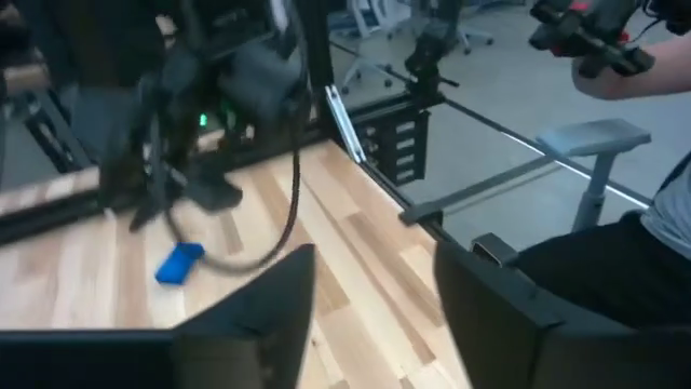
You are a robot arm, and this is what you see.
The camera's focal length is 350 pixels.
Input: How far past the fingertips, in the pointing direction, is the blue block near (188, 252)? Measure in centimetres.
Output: 32.8 cm
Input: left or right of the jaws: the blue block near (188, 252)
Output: Left
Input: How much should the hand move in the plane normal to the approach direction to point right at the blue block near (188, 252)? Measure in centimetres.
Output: Left 23.1 cm / down 17.9 cm
